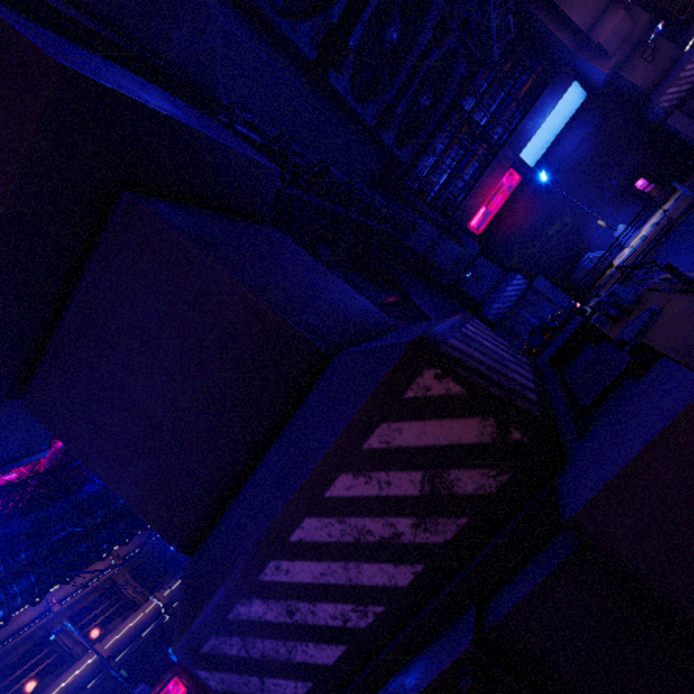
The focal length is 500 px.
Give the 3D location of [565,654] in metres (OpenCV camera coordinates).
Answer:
(0.95, 1.34, 2.11)

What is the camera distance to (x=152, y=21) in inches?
183

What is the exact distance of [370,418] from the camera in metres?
2.67

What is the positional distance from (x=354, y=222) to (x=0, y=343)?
82.6 feet

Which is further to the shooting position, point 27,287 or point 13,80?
point 27,287

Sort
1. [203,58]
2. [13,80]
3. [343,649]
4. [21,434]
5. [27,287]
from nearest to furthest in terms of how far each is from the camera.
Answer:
[343,649]
[13,80]
[27,287]
[203,58]
[21,434]

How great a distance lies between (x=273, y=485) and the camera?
10.1 feet

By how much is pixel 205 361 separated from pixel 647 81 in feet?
96.1

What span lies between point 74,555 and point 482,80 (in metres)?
30.3

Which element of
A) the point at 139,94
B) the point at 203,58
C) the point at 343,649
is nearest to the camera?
the point at 343,649

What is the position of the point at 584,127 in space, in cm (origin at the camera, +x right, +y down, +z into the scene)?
(1329, -1225, 2829)

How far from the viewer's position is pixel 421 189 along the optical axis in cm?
2953

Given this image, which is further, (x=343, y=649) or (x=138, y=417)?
(x=138, y=417)

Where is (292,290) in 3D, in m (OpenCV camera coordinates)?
(-0.42, -0.42, 3.85)

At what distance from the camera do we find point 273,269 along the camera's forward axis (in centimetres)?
405

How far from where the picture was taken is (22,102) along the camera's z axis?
3143 mm

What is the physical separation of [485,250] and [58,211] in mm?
29627

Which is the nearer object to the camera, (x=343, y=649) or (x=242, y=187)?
(x=343, y=649)

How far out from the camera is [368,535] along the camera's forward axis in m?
2.75

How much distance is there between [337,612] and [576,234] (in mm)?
30422

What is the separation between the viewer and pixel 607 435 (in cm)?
215

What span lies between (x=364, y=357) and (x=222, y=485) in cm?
152

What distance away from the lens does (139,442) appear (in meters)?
3.70
